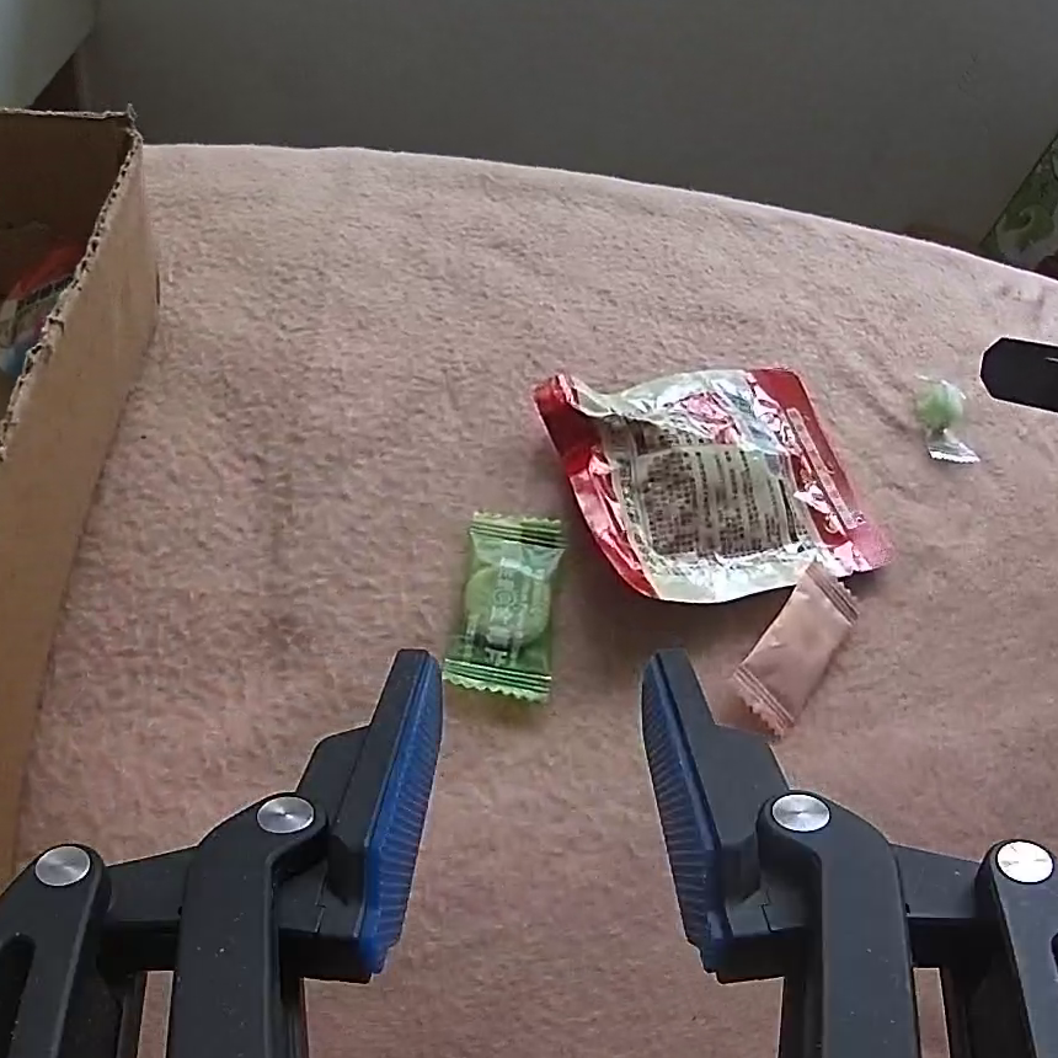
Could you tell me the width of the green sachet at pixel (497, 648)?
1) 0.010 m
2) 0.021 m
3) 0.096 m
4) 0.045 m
2
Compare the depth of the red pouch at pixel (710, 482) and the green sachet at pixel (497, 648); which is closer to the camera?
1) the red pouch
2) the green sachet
2
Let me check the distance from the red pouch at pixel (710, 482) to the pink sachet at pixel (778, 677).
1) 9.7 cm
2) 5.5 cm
2
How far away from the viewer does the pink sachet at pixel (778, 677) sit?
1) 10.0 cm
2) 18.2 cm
2
